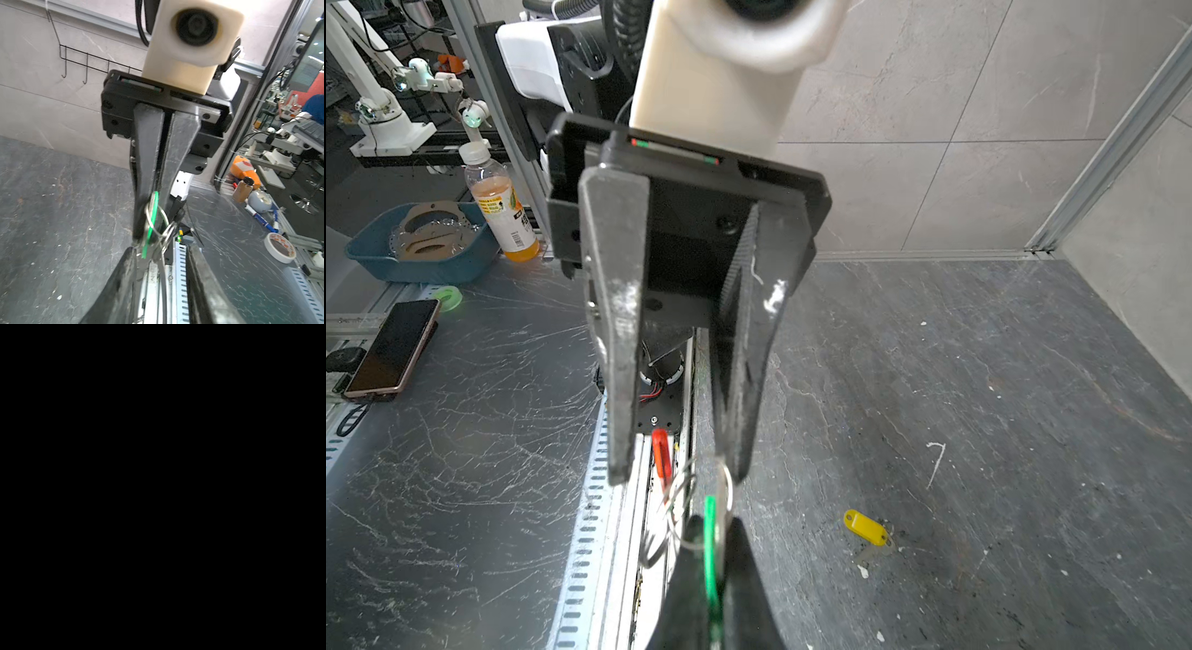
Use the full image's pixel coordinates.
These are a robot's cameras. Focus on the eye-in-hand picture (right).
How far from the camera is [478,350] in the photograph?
535 millimetres

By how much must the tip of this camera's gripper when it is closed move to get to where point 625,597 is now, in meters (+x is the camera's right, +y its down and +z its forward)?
(-0.130, 0.221, 0.280)

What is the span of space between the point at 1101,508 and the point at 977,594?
0.656 feet

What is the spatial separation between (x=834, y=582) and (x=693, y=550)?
0.405 m

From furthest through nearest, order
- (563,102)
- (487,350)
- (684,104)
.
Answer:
(487,350) > (563,102) > (684,104)

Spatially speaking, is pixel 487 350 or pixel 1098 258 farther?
pixel 1098 258

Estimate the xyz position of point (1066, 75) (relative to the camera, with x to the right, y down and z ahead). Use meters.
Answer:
(0.470, -0.363, 0.624)

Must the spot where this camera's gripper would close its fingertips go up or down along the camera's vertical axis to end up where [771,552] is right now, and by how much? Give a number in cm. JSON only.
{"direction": "down", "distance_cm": 18.9}

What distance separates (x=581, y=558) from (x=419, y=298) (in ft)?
1.780

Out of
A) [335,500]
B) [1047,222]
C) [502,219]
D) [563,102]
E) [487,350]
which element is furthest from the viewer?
[1047,222]

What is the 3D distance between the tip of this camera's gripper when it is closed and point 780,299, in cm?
6.5

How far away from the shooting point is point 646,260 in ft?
0.347

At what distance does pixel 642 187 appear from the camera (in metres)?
0.110

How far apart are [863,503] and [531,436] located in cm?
43.8

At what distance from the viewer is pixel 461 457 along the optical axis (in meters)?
0.435

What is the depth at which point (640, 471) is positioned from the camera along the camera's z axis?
0.451m

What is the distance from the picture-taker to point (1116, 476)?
20.16 inches

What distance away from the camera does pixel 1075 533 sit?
0.463 metres

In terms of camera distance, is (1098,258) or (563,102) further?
(1098,258)

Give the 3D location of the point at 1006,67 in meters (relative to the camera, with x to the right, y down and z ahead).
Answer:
(0.374, -0.370, 0.607)

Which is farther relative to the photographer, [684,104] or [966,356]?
[966,356]

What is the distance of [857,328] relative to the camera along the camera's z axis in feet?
2.070

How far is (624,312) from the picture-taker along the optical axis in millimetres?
98

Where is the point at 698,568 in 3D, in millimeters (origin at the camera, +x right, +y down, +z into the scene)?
(-12, 46, 72)

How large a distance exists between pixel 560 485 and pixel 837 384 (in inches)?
15.72

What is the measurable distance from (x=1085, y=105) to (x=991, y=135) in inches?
5.26

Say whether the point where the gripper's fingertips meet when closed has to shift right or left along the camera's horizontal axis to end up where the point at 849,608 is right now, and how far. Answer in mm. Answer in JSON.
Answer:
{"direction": "right", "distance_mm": 105}
